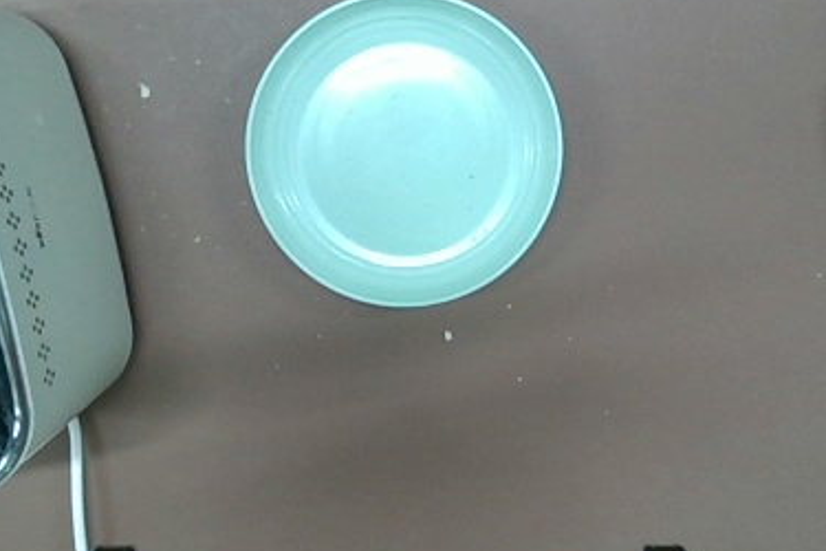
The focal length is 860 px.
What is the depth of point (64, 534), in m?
0.58
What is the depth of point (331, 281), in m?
0.55
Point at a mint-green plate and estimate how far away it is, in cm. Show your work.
Pixel: (404, 137)
Endpoints: (247, 148), (560, 148)
Apparent size = 560 - 247 = 313 px
Real size ≈ 19.8 cm
Distance = focal length × real size / apparent size = 860 × 19.8 / 313 = 54.4 cm
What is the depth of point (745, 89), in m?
0.57
